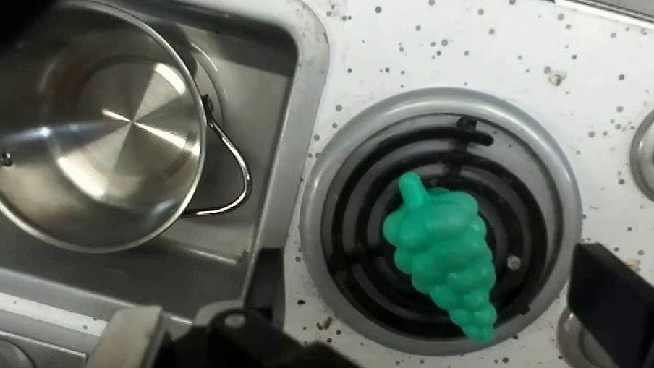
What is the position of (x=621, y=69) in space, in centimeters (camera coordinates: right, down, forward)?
(13.4, -5.2, 24.1)

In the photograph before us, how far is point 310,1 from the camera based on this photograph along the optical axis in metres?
0.252

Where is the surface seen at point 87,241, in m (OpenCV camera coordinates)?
(-0.131, 0.032, 0.292)

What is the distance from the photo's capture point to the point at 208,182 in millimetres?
319

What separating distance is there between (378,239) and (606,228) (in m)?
0.111

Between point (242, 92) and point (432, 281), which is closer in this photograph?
point (432, 281)

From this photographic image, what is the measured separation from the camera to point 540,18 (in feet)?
0.789

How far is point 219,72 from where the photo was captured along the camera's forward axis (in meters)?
0.321

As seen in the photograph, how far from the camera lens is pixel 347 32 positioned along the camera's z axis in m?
0.252

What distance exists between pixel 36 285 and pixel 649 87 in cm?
32.2

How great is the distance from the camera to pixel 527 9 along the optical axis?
0.241 metres

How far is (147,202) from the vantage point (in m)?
0.327

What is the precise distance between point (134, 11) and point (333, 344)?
207mm

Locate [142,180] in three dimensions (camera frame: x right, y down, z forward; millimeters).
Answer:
(-115, -2, 333)

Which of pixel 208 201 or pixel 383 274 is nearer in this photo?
pixel 383 274

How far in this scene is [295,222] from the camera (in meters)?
0.272

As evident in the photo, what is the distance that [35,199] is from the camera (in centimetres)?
30.7

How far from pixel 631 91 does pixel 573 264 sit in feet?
0.407

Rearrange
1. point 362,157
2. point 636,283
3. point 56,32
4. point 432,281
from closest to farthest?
point 636,283
point 432,281
point 362,157
point 56,32

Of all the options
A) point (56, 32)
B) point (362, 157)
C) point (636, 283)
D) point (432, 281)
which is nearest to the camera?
point (636, 283)

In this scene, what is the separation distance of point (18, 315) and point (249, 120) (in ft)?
0.554

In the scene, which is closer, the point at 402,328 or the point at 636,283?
the point at 636,283

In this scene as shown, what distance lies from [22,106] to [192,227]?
0.119m
